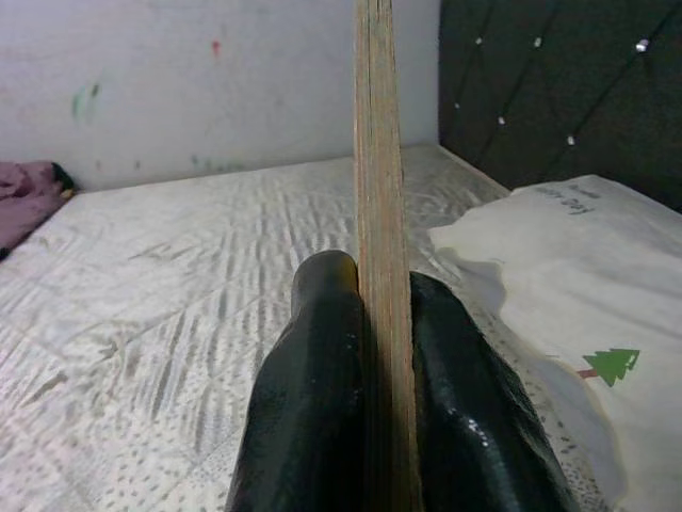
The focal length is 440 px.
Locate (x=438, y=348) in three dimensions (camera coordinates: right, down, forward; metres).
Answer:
(0.015, 0.014, 0.067)

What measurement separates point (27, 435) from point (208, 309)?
12.12 inches

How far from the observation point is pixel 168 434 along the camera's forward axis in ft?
1.825

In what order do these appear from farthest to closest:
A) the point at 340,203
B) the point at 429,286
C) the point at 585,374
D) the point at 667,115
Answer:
the point at 340,203 → the point at 667,115 → the point at 585,374 → the point at 429,286

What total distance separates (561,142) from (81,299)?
102.7 cm

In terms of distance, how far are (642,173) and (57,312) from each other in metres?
1.079

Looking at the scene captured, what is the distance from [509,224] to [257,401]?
27.02 inches

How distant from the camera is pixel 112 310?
81.7 centimetres

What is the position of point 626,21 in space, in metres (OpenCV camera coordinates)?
(0.465, -0.379, 0.703)

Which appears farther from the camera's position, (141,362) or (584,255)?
(141,362)

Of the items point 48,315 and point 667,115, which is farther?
point 48,315

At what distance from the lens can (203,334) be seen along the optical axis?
2.399ft

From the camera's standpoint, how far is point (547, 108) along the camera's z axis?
921 mm

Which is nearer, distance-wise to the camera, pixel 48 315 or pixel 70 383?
pixel 70 383

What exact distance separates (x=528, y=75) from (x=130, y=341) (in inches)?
38.45

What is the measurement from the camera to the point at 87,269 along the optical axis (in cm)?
97.5

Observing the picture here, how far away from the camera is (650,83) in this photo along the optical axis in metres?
0.676

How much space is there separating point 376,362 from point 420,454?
0.055 feet

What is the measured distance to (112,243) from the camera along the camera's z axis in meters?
1.083

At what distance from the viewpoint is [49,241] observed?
3.710ft

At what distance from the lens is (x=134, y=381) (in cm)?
64.7

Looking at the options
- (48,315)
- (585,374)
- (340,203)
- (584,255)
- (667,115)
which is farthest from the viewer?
(340,203)

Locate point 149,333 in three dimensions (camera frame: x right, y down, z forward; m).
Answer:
(-0.327, 0.134, 0.746)
